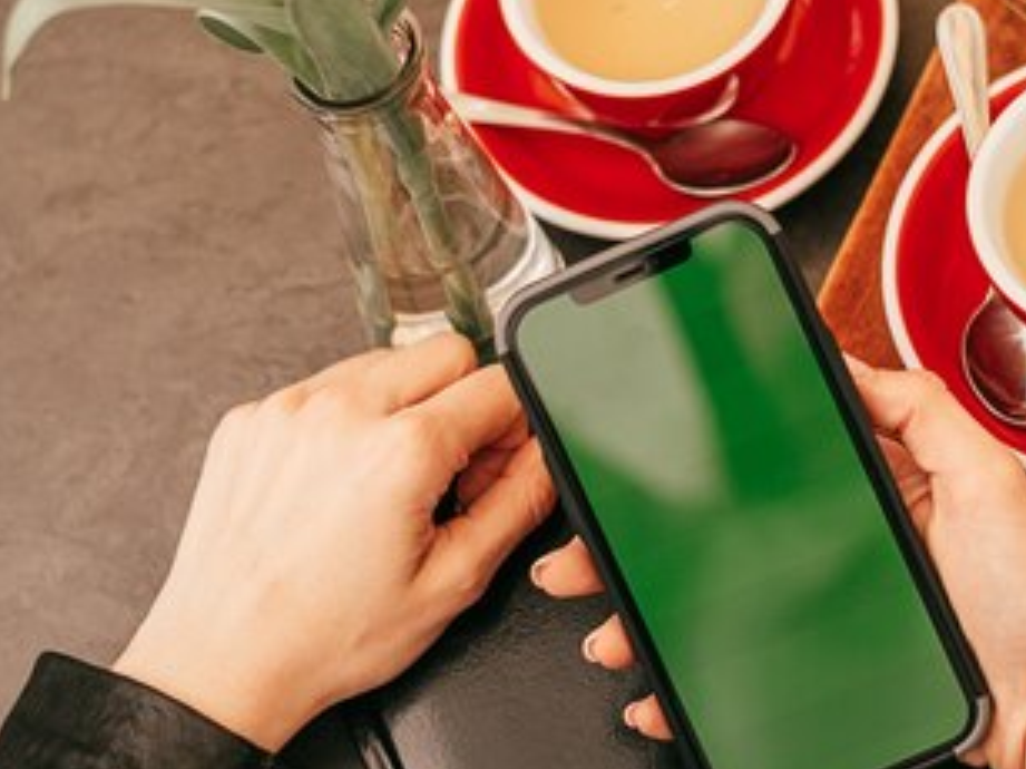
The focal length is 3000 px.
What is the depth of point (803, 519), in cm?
81.6
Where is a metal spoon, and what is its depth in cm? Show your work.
Location: (997, 325)
Edge pixels: (954, 5), (1024, 426)
Span in the image = √((1024 − 954)² + (426 − 5)²) = 427 px
True span ≈ 12.0 cm
Depth = focal length × true span ÷ span in the image = 3000 × 12.0 ÷ 427 = 84.3 cm
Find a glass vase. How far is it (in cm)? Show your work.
Location: (422, 208)
Edge pixels: (392, 31), (482, 356)
Span in the image = √((482 − 392)² + (356 − 31)²) = 337 px
True span ≈ 9.4 cm
Depth = focal length × true span ÷ span in the image = 3000 × 9.4 ÷ 337 = 83.7 cm
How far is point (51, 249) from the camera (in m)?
0.95
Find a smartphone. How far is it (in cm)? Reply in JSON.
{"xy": [746, 519], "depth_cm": 81.7}
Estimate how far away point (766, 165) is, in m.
0.89
